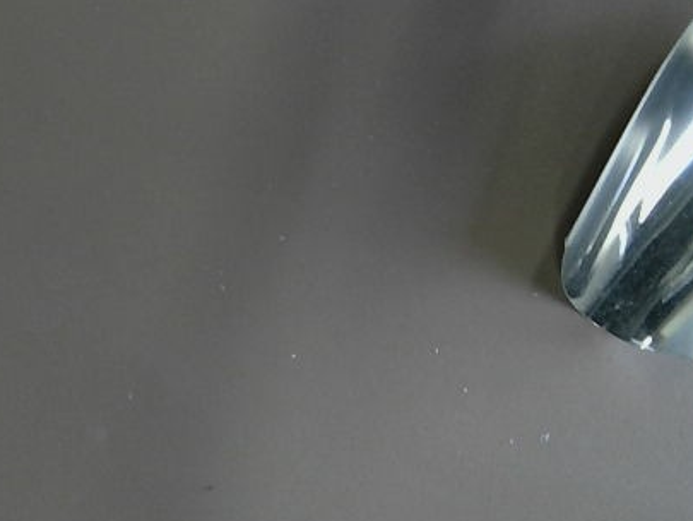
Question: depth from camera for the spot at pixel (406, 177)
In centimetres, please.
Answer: 29.6 centimetres

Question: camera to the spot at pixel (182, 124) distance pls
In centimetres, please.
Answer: 29.0 centimetres

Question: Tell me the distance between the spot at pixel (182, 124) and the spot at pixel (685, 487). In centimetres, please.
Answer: 23.8 centimetres

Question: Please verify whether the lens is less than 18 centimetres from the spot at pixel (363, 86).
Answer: no

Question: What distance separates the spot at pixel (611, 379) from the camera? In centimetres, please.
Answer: 30.5 centimetres

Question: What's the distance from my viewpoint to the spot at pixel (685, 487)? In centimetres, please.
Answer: 30.9 centimetres

